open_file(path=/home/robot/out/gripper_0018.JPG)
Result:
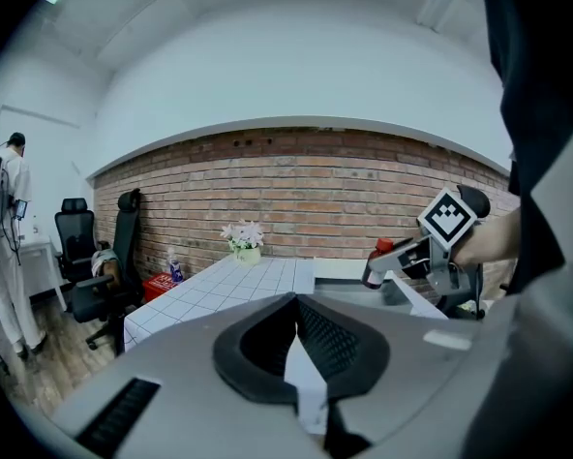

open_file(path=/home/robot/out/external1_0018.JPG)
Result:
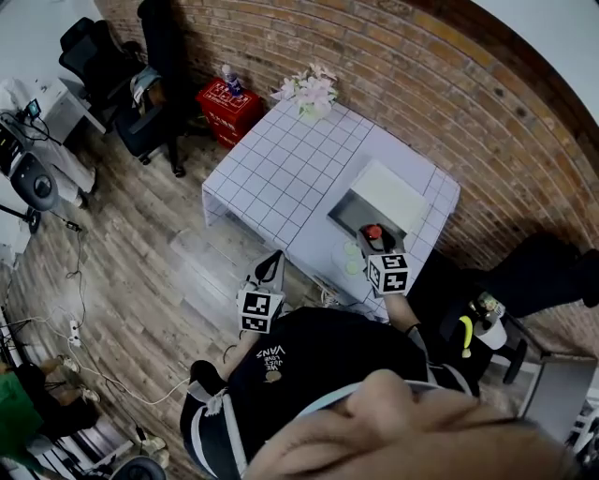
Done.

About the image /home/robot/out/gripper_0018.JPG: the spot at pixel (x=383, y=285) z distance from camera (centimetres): 38
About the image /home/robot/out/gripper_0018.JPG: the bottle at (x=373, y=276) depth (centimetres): 25
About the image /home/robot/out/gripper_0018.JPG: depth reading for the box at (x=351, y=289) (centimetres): 40
